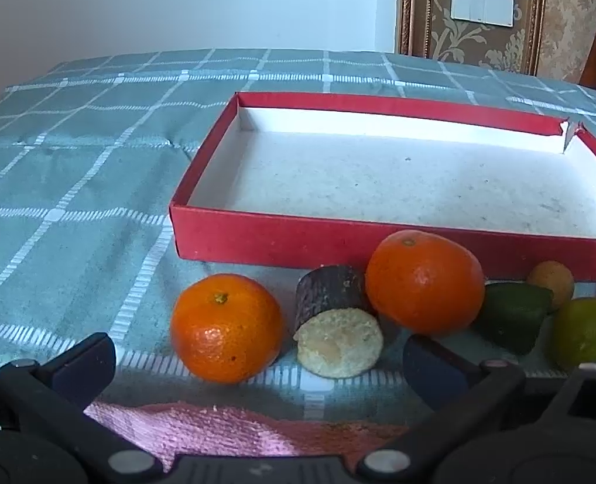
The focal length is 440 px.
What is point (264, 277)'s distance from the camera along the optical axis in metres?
0.218

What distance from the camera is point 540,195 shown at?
0.295 meters

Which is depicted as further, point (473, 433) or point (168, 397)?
point (168, 397)

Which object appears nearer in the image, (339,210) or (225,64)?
(339,210)

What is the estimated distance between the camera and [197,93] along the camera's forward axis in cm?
46.1

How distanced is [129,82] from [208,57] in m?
0.148

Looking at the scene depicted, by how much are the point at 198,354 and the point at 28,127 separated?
1.237 ft

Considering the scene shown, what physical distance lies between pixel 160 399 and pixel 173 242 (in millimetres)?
105

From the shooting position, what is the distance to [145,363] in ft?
0.563

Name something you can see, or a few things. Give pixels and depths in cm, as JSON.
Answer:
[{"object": "shallow red tray", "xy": [418, 187], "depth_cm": 29.5}, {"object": "pink towel", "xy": [249, 428], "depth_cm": 13.2}, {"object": "dark-skinned cut chunk", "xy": [334, 320], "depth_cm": 15.3}, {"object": "bigger orange", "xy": [424, 282], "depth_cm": 13.6}]

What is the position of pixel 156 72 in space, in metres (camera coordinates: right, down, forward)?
(-0.187, -0.227, 0.532)

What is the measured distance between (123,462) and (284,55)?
0.639 meters

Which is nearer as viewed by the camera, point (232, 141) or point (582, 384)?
point (582, 384)

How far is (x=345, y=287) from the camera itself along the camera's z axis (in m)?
0.166

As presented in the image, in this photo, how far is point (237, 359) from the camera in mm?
150

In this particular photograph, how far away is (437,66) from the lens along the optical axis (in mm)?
599

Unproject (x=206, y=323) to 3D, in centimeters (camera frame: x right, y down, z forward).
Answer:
(-3.2, 2.9, 15.1)

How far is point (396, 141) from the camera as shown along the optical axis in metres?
0.350
